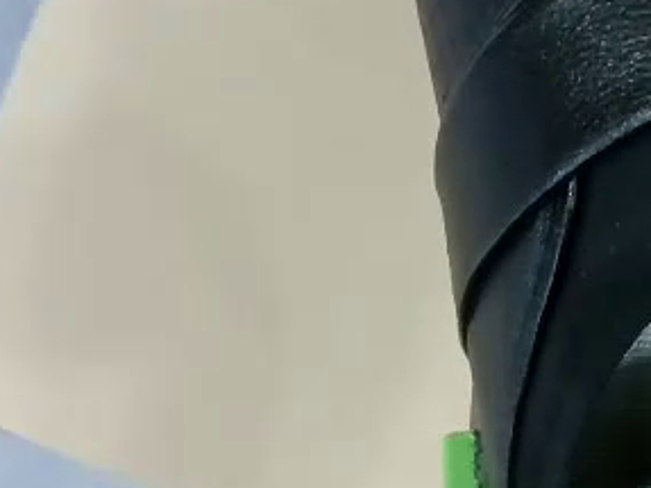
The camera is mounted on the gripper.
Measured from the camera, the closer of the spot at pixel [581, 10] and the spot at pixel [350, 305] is the spot at pixel [581, 10].
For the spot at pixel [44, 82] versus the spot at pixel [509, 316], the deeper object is the spot at pixel [44, 82].
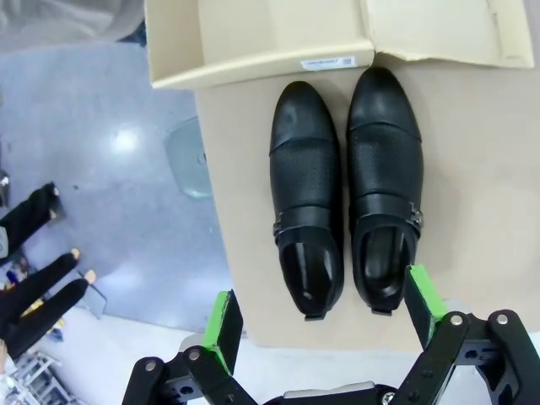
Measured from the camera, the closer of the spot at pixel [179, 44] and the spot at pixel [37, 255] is the spot at pixel [179, 44].
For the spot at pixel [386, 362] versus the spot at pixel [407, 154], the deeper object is the spot at pixel [386, 362].
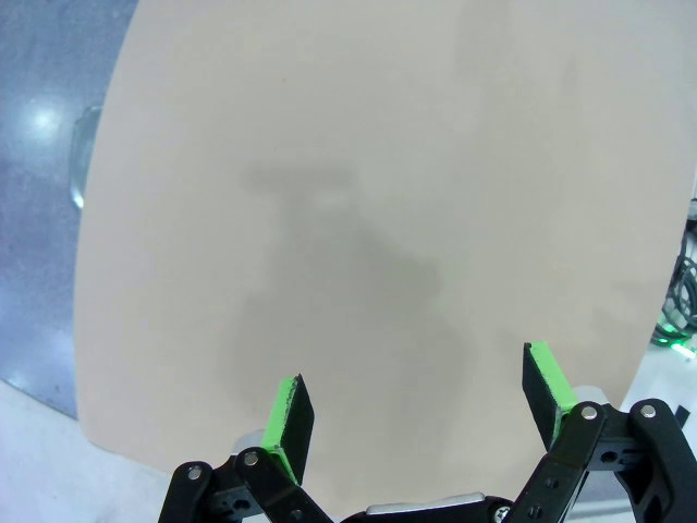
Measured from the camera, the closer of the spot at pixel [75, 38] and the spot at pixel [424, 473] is the spot at pixel [424, 473].
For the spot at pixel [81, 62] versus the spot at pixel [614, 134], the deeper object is the spot at pixel [81, 62].
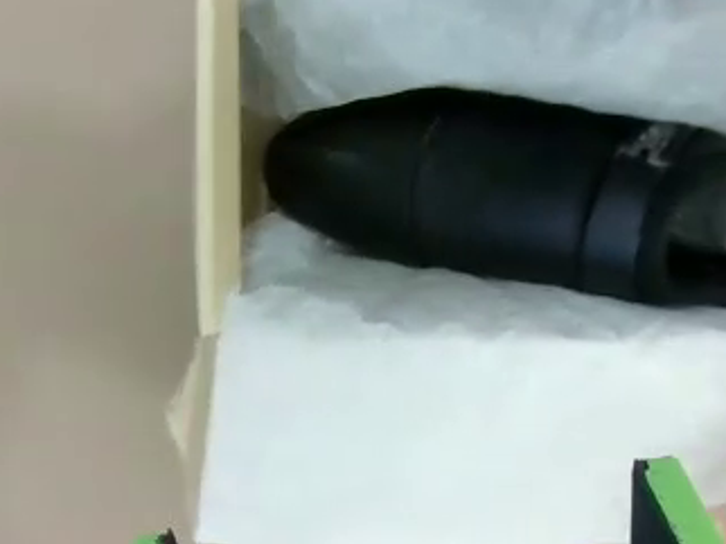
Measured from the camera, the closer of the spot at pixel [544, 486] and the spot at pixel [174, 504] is the spot at pixel [544, 486].
